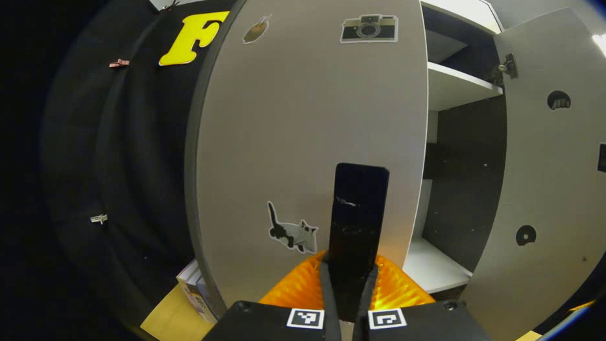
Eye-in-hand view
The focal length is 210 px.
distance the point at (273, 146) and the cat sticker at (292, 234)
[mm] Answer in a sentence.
In the real scene, the point at (273, 146) and the cat sticker at (292, 234) are separated by 79 mm, point to point.
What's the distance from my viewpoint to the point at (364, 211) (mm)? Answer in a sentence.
From the lens, the point at (364, 211) is about 99 mm away.
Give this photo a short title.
Gripper at a Stickered Cabinet
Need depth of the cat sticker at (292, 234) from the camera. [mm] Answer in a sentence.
The cat sticker at (292, 234) sits 158 mm from the camera.
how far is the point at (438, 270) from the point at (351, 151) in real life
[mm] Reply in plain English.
Straight-line distance, the point at (351, 151) to the point at (438, 270): 423 mm.
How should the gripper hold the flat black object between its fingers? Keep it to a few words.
Gently but firmly, by its sides
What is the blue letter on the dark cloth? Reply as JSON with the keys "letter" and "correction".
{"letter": "F", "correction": "The letter is yellow, not blue."}
